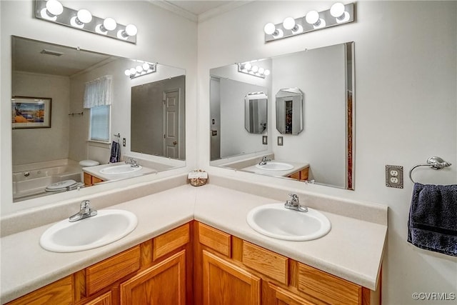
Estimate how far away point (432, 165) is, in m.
1.12
